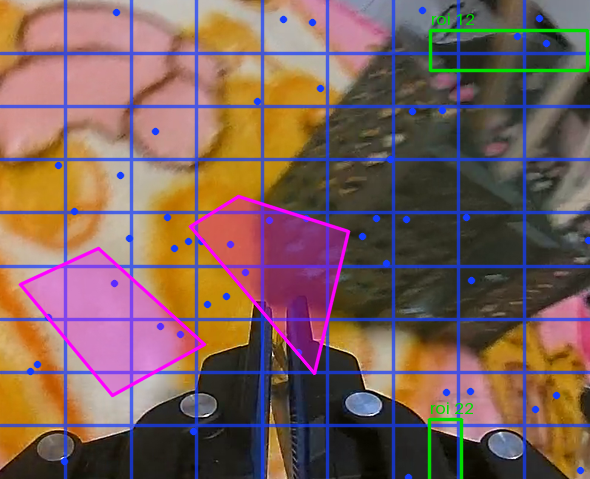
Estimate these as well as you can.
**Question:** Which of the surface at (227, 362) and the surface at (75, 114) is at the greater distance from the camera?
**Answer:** The surface at (75, 114).

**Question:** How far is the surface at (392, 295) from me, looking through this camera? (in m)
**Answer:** 0.225 meters.

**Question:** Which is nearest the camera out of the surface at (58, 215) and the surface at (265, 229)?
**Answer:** The surface at (58, 215).

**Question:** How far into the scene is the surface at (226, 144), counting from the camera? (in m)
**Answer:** 0.258 meters.

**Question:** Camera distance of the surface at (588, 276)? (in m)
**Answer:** 0.232 meters.

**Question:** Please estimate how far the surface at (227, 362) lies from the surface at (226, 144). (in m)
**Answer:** 0.184 meters.

